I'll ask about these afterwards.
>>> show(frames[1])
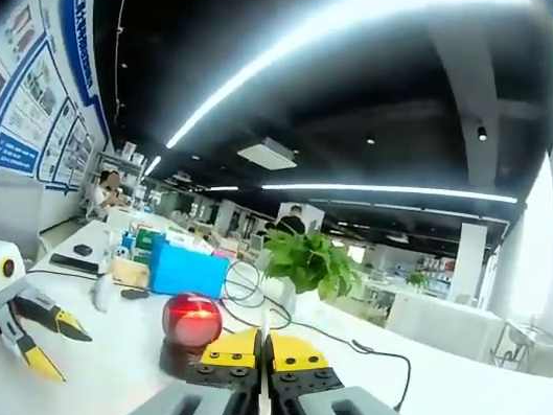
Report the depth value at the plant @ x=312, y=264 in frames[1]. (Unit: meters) Estimated at 0.695 meters.
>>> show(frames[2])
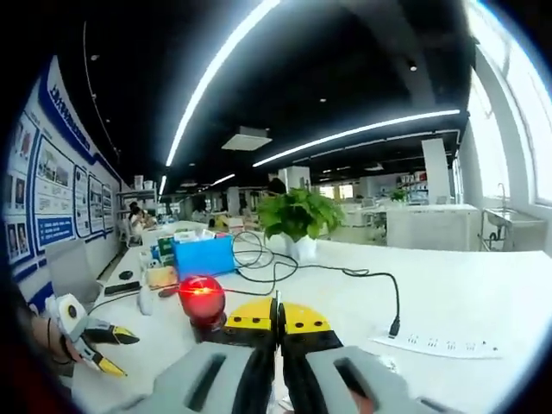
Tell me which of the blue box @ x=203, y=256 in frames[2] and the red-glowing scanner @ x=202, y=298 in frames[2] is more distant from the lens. I think the blue box.
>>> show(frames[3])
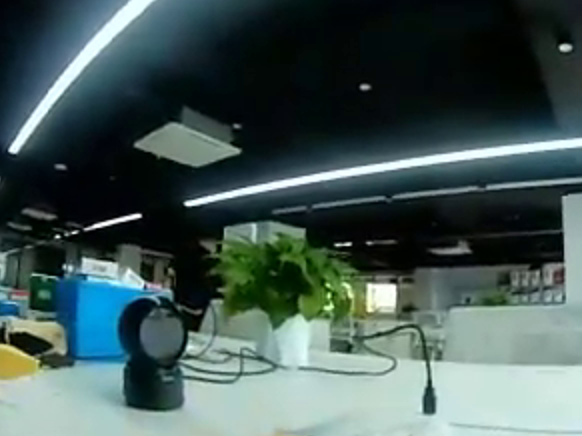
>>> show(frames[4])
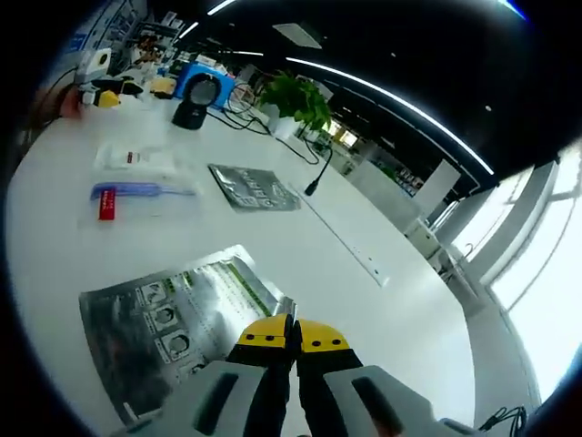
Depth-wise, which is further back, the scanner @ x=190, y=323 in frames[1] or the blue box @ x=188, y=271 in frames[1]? The more distant is the blue box.
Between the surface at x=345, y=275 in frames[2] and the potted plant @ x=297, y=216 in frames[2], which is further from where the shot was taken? The potted plant @ x=297, y=216 in frames[2] is deeper.
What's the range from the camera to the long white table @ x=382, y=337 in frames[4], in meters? Depth: 0.209 meters.
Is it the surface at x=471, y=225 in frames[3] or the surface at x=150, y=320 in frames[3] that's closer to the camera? The surface at x=150, y=320 in frames[3], it seems.
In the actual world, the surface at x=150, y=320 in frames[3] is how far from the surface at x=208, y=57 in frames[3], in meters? About 3.134 meters.
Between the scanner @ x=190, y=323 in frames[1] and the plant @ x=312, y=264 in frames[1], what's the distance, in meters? Roughly 0.495 meters in a straight line.
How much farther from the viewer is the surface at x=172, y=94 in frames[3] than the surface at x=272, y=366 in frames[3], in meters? Approximately 2.911 meters.
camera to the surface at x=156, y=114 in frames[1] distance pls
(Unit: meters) 3.747 meters.
